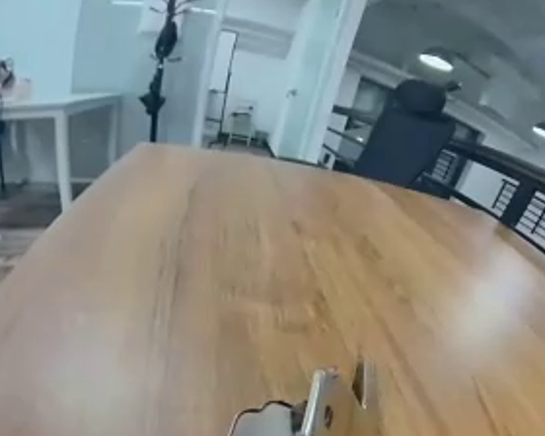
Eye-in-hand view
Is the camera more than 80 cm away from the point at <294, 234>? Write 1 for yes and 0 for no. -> 0
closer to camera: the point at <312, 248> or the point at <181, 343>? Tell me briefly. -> The closer one is the point at <181, 343>.
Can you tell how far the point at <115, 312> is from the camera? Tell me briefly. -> It's roughly 19.4 cm from the lens.
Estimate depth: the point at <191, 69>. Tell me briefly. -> 273.8 cm.
